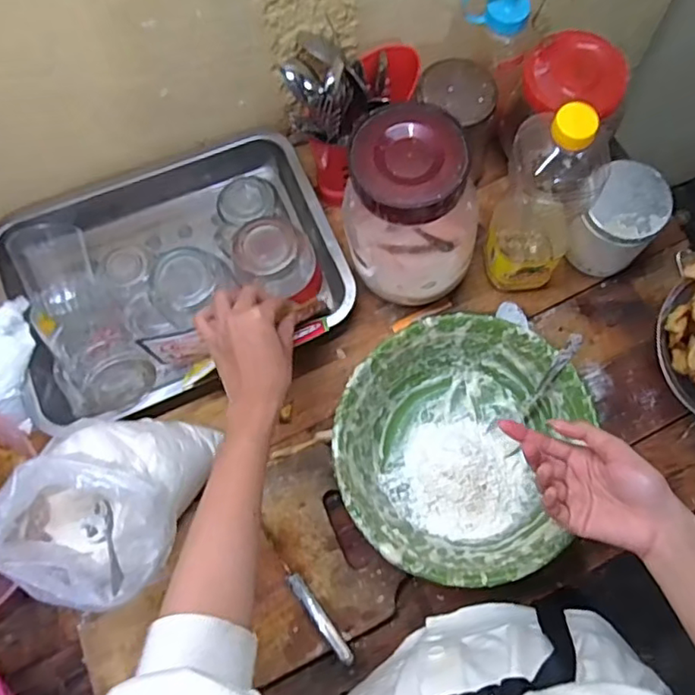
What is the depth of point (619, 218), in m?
0.593
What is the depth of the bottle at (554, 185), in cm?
54.6
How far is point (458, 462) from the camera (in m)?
0.527
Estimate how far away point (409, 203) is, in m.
0.501
